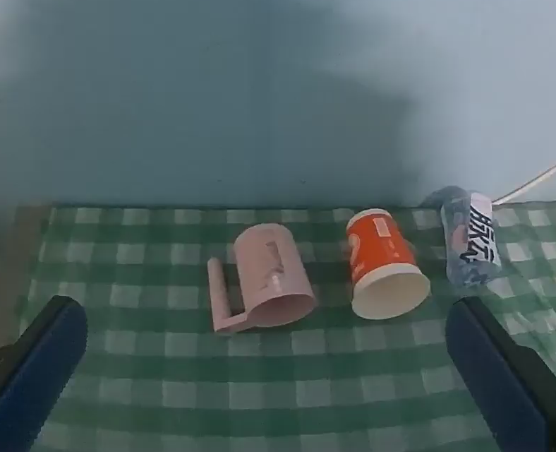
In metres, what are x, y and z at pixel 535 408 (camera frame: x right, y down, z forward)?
(0.051, 0.038, 0.071)

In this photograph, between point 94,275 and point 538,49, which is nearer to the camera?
point 538,49

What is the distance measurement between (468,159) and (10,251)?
62.2cm

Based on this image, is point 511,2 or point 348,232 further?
point 348,232

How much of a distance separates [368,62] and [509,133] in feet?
0.734

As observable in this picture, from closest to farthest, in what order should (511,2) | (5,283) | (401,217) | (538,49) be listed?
(511,2) → (538,49) → (5,283) → (401,217)

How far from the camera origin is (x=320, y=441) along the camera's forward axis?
0.406m

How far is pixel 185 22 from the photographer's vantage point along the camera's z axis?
0.359 meters

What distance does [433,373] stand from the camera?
1.477 ft

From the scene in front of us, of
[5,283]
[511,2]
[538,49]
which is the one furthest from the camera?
[5,283]

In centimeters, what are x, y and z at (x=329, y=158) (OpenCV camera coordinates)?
(6.1, -8.0, 51.1)

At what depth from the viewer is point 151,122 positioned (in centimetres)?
45.4

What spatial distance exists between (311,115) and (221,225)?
19.1 centimetres

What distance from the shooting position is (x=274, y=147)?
49.3 cm

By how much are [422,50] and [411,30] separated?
2.8 cm

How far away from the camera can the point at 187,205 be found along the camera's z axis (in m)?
0.572

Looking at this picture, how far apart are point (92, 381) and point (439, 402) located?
0.380 metres

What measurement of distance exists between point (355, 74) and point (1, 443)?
0.421 metres

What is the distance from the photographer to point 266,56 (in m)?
0.394

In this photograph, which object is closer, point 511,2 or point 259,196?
point 511,2

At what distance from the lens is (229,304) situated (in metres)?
0.480

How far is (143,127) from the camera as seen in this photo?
45.9 centimetres

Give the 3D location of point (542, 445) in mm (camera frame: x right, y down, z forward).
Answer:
(51, 44, 65)
